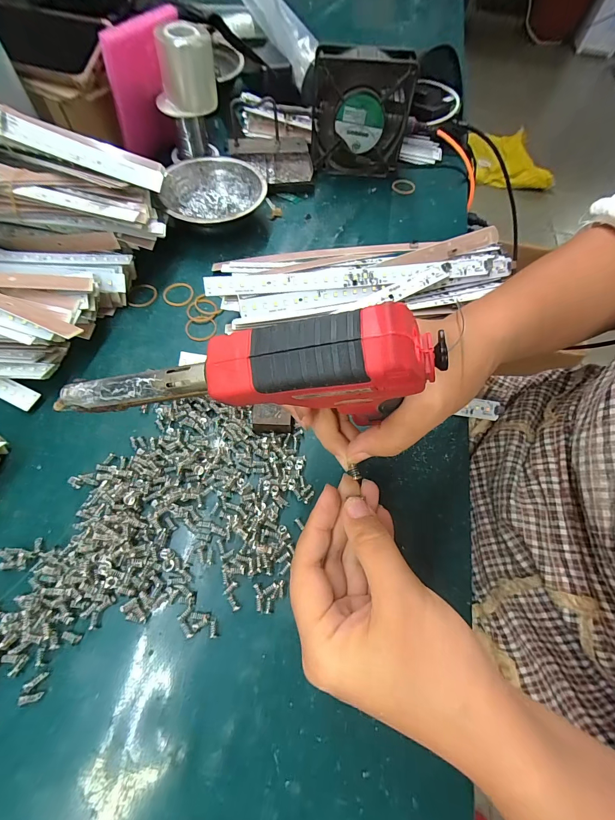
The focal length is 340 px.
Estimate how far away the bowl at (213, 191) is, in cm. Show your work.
Endpoints: (158, 195), (266, 195)
Real size ~ 13.2 cm
Size in pixels = 266 - 158 = 108 px
Distance from the camera = focal length * real size / size in pixels = 340 * 13.2 / 108 = 41.6 cm
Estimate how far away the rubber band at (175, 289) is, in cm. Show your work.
Endpoints: (162, 294), (194, 294)
Real size ~ 3.5 cm
Size in pixels = 194 - 162 = 32 px
Distance from the camera = focal length * real size / size in pixels = 340 * 3.5 / 32 = 37.2 cm
